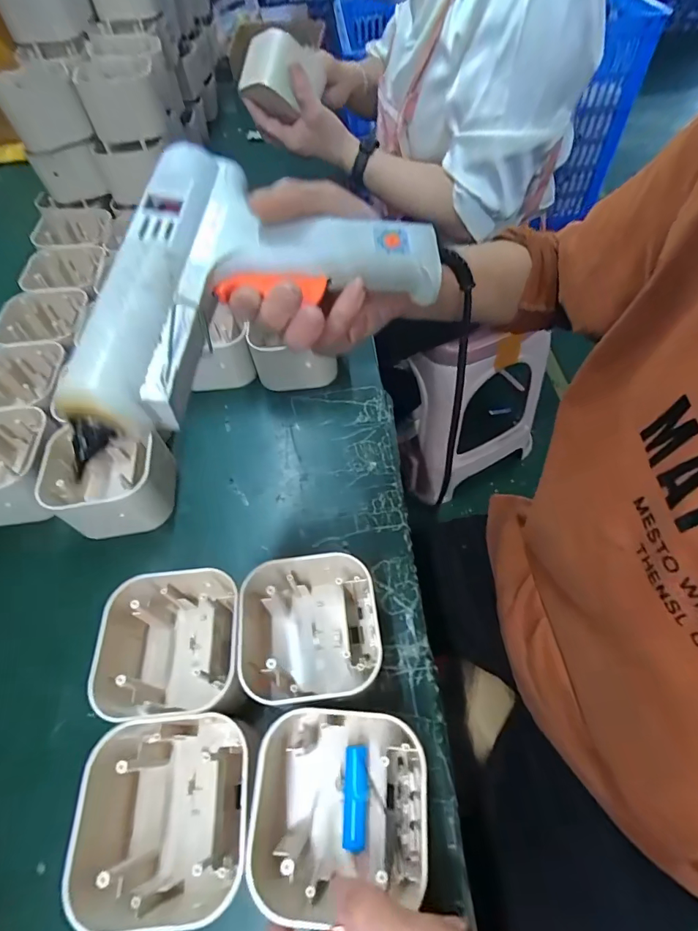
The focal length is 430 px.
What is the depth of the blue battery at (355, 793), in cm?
26.4
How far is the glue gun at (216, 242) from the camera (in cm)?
21.9
